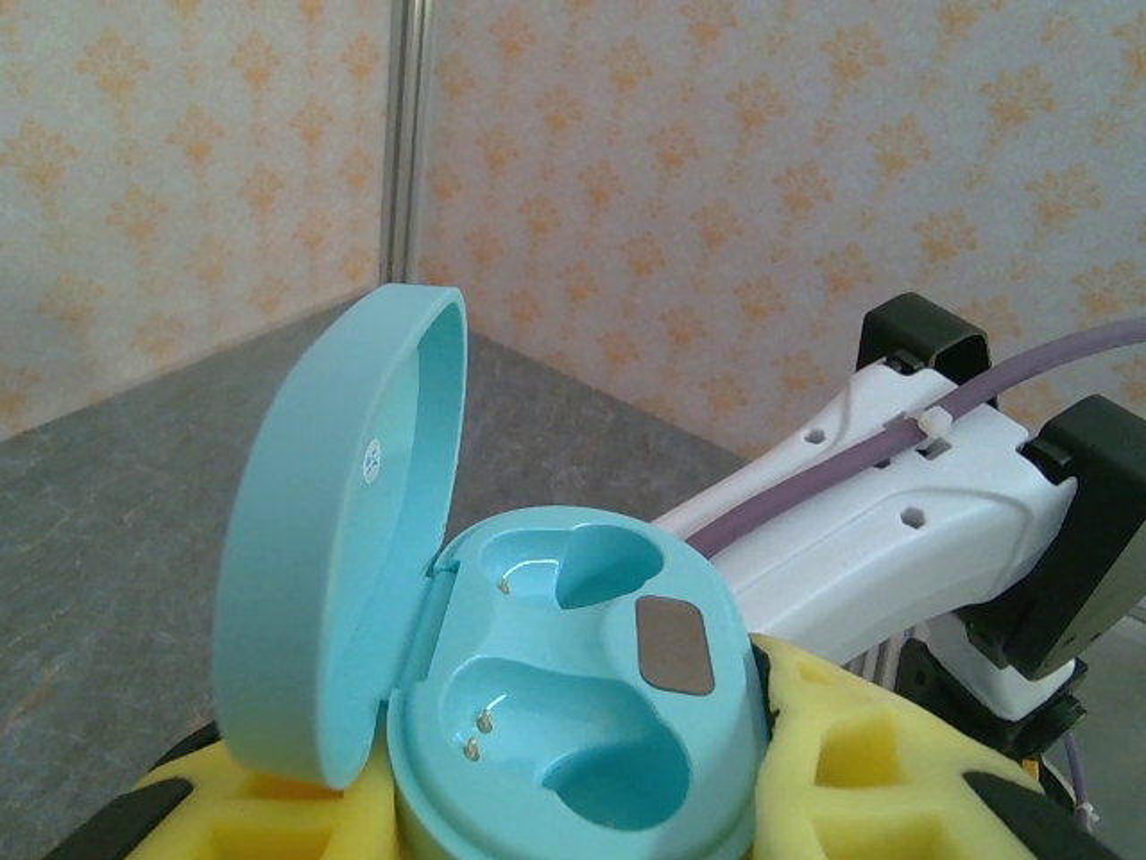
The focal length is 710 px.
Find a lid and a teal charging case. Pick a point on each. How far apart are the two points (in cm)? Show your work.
Lid: at (335, 529), depth ≈ 5.3 cm
Teal charging case: at (550, 667), depth ≈ 7.5 cm
Gap in the image plane ≈ 2.4 cm
Depth gap = 7.5 − 5.3 = 2.2 cm
Total distance = √(gap in the image plane² + depth gap²) = √(2.4² + 2.2²) = 3.3 cm
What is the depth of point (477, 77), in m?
0.811
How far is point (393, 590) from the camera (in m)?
0.085
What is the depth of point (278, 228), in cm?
78.6
